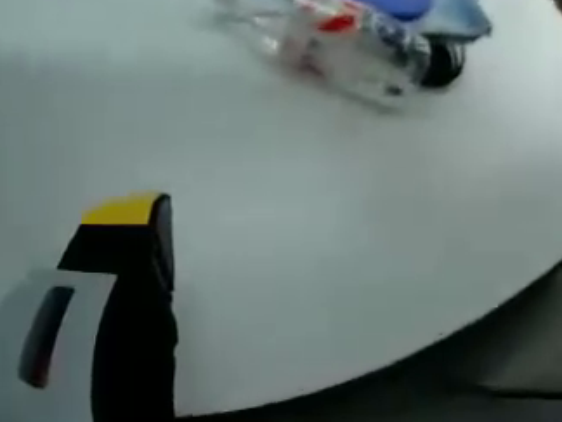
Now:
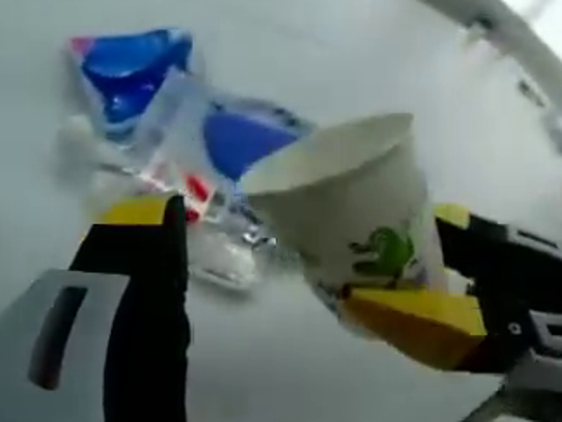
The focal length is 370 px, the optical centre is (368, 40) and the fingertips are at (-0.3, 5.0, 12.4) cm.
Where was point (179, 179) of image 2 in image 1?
[333, 0]
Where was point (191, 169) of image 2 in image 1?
out of view
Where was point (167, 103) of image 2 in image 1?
out of view
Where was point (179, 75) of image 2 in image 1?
out of view
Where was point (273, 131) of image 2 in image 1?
out of view
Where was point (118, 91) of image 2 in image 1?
out of view
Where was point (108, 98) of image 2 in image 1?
out of view
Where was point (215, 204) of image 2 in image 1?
[365, 22]
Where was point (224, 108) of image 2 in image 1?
out of view
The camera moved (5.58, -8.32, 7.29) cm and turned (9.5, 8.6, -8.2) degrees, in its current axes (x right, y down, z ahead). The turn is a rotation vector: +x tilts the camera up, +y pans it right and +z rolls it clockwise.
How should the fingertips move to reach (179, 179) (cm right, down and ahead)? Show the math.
In image 1: (333, 0)
Lens distortion: too large to triangulate
Depth by eye ≈ 20.4 cm
Right of the camera ≈ -12.2 cm
Down from the camera ≈ 9.0 cm
Offset = (right, down, depth) - fingertips = (-12.2, 9.0, 20.4) - (-0.3, 5.0, 12.4) = (-11.9, 4.0, 8.0) cm
Between the fingers? no
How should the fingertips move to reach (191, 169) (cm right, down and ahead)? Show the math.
In image 1: out of view, so can't triangulate
Depth by eye ≈ 25.8 cm
Right of the camera ≈ -14.1 cm
Down from the camera ≈ 10.3 cm
Offset = (right, down, depth) - fingertips = (-14.1, 10.3, 25.8) - (-0.3, 5.0, 12.4) = (-13.8, 5.3, 13.4) cm
Between the fingers? no
